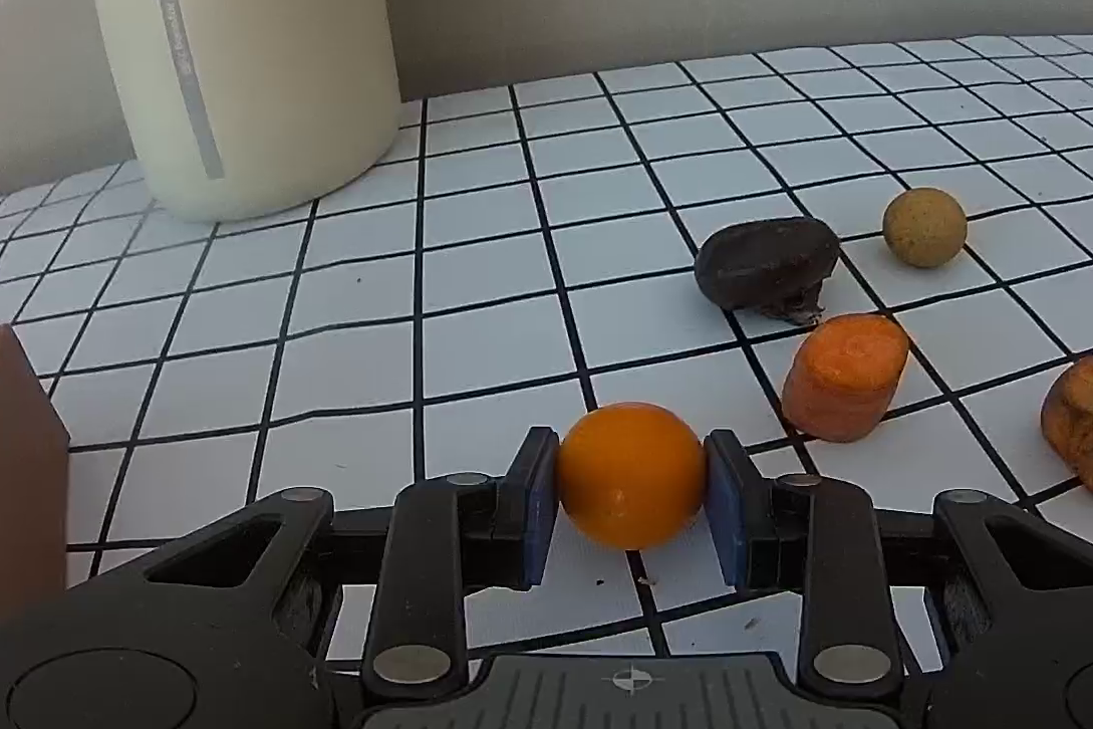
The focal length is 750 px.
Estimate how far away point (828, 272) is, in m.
0.218
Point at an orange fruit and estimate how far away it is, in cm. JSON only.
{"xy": [630, 468], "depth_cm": 13.4}
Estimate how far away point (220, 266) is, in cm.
26.6
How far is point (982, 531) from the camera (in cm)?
8.3
